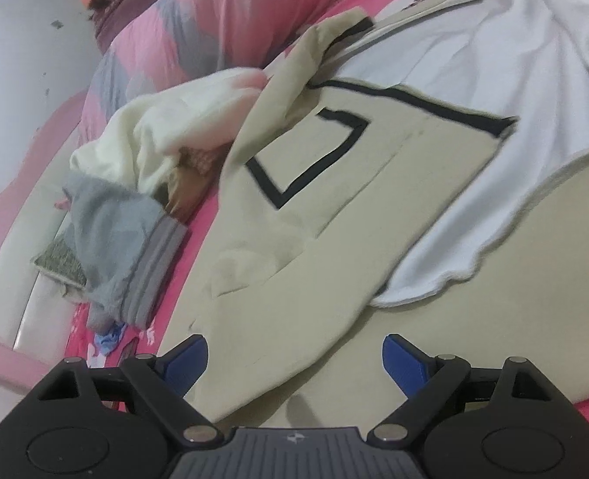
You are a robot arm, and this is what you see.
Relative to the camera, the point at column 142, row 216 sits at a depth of 47.6 cm.
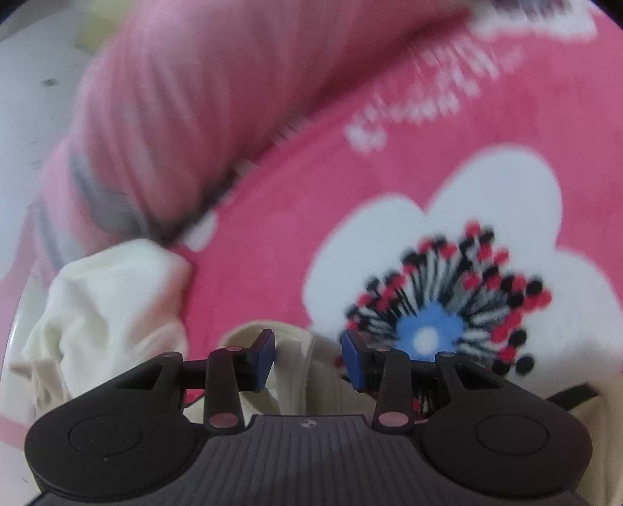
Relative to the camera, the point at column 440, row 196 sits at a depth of 17.8 cm.
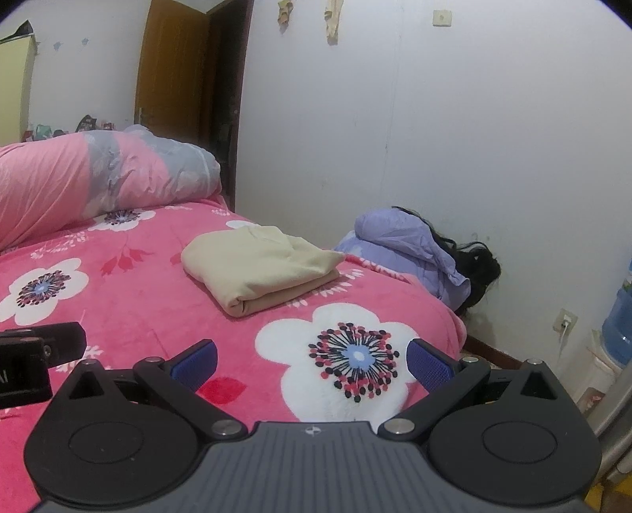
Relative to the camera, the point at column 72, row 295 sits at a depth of 41.7 cm.
